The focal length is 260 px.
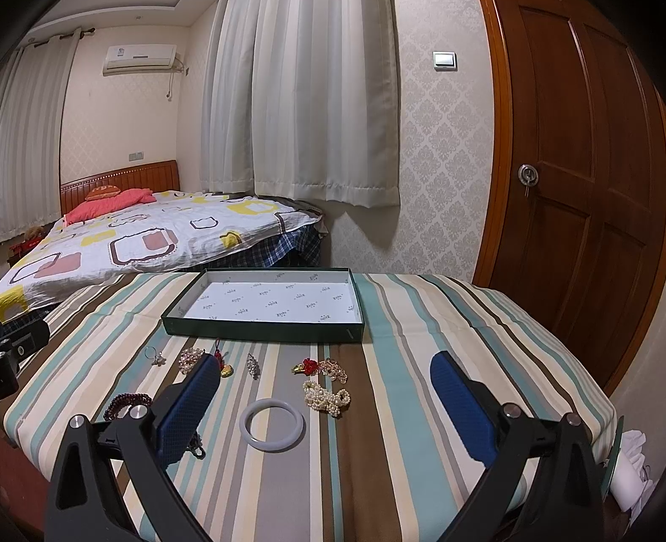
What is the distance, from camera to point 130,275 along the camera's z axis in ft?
1.858

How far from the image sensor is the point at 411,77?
2.416 feet

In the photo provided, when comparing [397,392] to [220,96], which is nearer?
[397,392]

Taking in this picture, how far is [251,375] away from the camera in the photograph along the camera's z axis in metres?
0.303

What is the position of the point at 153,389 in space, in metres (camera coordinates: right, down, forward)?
(-0.232, 0.151, 0.248)

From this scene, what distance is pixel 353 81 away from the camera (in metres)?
0.766

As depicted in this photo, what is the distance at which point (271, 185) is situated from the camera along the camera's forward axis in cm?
126.0

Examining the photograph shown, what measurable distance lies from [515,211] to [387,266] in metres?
0.567

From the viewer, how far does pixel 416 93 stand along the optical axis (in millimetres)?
753

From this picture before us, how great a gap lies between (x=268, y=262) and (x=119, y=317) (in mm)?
680

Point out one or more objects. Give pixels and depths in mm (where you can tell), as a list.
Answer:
- white bangle (271, 424)
- tabletop (416, 333): 407 mm
- tray (263, 330): 362 mm

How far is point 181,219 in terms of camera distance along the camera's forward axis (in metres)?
0.965

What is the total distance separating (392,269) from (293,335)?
2.492ft

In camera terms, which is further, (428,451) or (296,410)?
(296,410)

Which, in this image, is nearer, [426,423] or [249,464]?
[249,464]

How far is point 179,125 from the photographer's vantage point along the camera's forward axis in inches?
84.07

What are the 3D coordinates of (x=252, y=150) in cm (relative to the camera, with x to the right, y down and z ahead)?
(-46.5, -71.3, 134.7)

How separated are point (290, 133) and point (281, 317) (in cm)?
91.7
